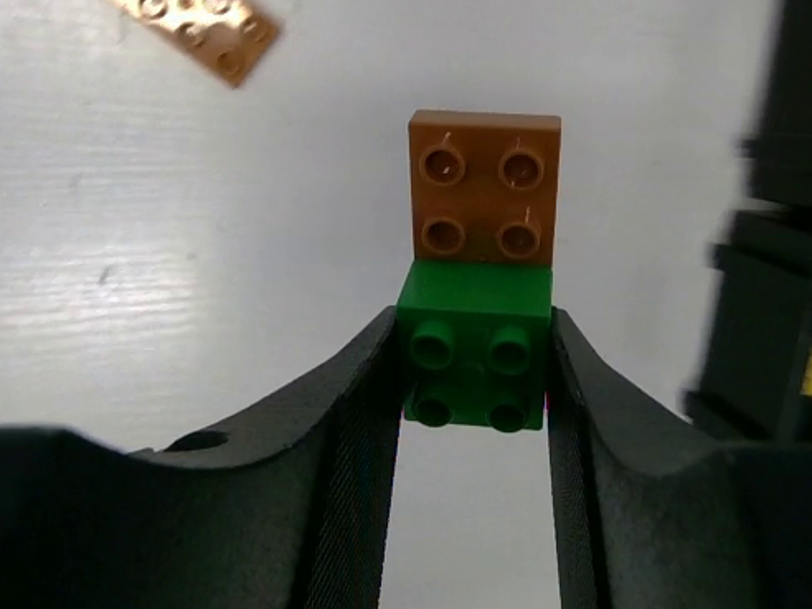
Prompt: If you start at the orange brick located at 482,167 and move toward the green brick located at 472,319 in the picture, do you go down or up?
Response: down

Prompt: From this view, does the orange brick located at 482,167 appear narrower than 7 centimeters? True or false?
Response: true

